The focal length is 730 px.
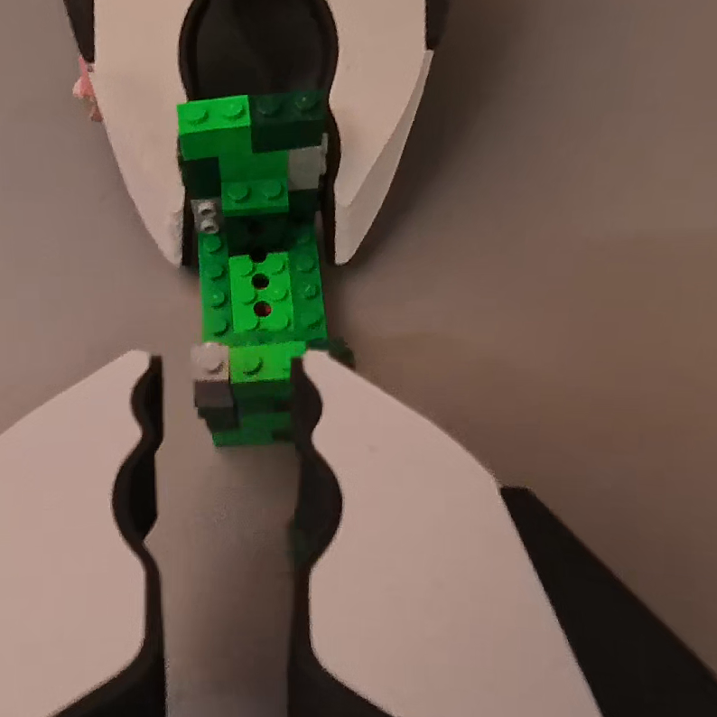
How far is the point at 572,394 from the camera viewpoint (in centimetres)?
20.9

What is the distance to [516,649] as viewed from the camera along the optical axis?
0.248ft

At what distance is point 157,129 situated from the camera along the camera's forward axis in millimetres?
182

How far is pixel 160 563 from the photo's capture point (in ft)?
0.588

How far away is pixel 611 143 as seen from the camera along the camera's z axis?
9.50 inches

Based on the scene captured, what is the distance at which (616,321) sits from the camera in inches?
8.61

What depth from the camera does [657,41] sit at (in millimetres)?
257

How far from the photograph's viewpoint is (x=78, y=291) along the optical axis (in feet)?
0.674

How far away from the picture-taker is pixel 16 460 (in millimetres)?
90
